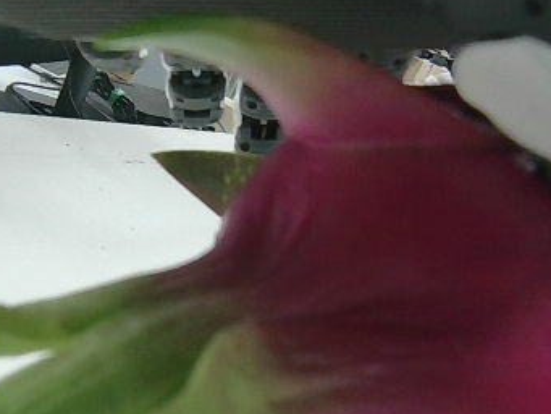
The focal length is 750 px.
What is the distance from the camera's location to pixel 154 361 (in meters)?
0.102

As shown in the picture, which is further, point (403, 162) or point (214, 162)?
point (214, 162)

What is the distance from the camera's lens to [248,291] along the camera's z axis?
0.110m

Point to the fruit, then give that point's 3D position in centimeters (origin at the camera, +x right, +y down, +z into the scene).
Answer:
(480, 387), at (2.7, 2.4, 10.1)

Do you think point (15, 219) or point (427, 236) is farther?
point (15, 219)

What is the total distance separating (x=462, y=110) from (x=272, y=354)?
0.139 ft

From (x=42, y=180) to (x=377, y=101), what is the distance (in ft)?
2.480

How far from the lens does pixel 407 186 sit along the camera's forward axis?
10.7 centimetres

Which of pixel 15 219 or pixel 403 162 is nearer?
pixel 403 162

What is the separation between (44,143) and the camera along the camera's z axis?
3.001 ft

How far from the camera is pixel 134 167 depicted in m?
1.012

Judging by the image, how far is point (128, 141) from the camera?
1.110 meters

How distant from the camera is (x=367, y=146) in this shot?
0.107 m

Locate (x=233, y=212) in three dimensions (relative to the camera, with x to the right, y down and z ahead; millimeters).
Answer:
(-7, 1, 116)

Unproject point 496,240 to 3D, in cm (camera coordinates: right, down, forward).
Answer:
(3.0, 0.5, 10.4)

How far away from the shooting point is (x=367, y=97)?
10.2 cm

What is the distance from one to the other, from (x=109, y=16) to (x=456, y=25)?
0.040 meters

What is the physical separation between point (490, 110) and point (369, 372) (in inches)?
1.51
